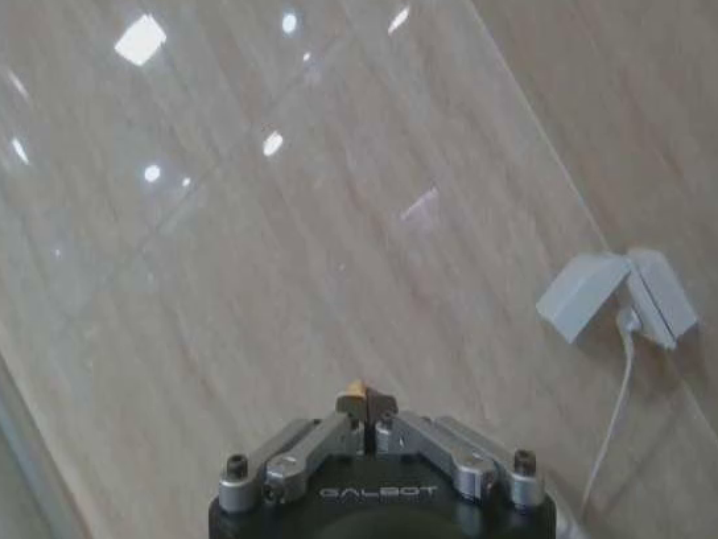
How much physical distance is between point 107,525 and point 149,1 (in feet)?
1.574

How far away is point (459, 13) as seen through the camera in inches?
18.82

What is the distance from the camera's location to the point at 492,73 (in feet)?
1.568

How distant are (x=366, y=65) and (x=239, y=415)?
342 mm

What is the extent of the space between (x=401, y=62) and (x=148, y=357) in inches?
15.67

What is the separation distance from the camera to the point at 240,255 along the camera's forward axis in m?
0.505

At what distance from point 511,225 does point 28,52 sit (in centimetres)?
59.1

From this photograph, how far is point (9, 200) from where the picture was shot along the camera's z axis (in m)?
0.512

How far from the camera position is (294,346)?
503mm

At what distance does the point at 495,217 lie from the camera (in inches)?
19.06

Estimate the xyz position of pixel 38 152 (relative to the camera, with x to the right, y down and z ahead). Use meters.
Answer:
(-0.391, -0.107, 0.508)

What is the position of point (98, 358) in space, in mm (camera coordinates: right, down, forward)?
(-322, 82, 514)

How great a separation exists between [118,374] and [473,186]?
45.6 centimetres

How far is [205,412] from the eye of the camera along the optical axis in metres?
0.510

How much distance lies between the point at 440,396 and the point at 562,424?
141mm

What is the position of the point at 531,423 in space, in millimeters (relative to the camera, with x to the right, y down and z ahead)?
(197, 132, 492)

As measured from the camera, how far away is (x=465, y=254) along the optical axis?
48.9 cm

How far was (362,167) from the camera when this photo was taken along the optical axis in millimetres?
492
